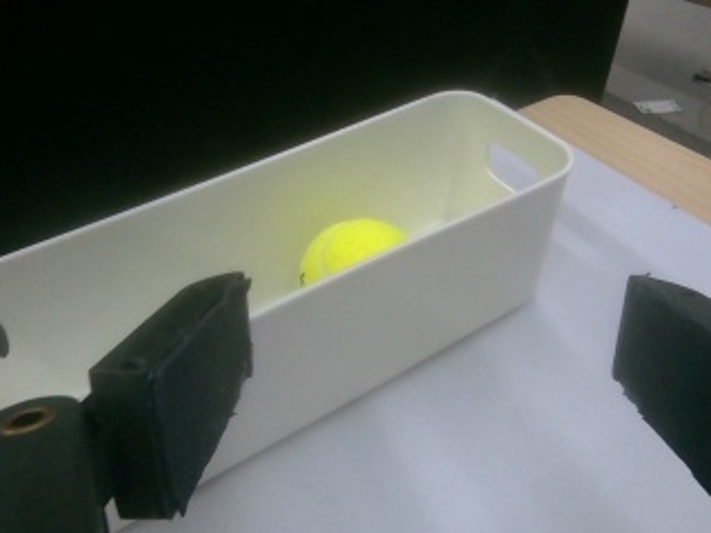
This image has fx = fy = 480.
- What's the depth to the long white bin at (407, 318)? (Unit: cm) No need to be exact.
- Depth: 22 centimeters.
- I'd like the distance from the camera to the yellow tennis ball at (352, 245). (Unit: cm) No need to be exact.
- Its depth is about 24 centimeters.
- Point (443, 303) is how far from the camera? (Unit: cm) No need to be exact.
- 22 centimeters or so.
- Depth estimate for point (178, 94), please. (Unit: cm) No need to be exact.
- 98 centimeters, roughly.
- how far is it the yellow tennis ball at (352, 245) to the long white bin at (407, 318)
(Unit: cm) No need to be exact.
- About 5 centimeters.
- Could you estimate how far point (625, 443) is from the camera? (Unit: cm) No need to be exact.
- About 21 centimeters.
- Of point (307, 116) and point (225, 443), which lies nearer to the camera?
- Going with point (225, 443).
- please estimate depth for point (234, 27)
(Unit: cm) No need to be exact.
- Looks like 95 centimeters.
